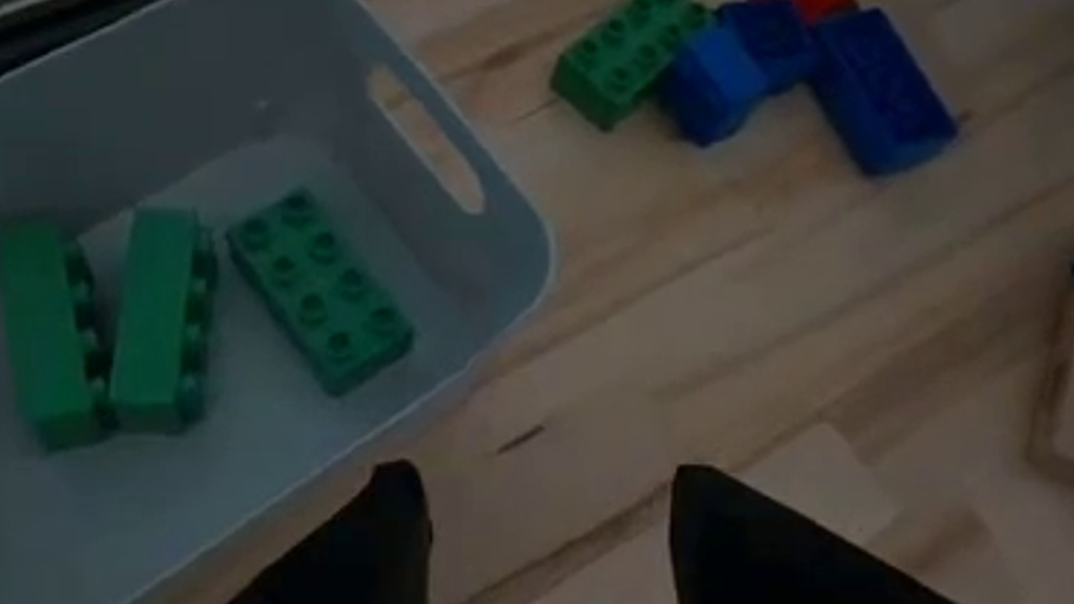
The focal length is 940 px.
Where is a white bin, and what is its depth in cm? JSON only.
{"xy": [442, 332], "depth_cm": 32.8}
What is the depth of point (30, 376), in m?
0.272
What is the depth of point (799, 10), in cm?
38.1
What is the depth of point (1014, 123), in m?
0.402
